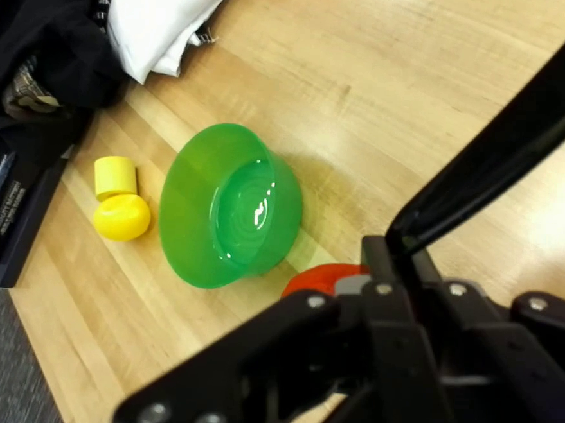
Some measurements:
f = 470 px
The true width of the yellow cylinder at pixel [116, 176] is 1.5 inches.
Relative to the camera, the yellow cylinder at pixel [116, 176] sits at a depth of 17.7 inches.
